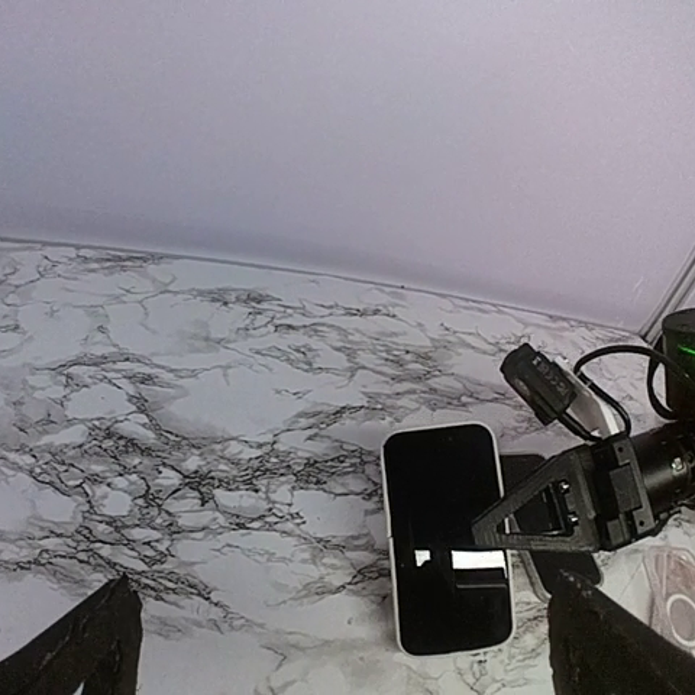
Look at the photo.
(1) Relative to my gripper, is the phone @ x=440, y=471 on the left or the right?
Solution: Right, that's it.
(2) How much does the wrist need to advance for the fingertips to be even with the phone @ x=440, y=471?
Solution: 19.2 cm.
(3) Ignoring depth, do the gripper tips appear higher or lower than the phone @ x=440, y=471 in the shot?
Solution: The gripper tips are lower in the shot.
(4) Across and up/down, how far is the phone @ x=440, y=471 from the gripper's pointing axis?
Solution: You'd move 6.6 cm right and 11.3 cm down.
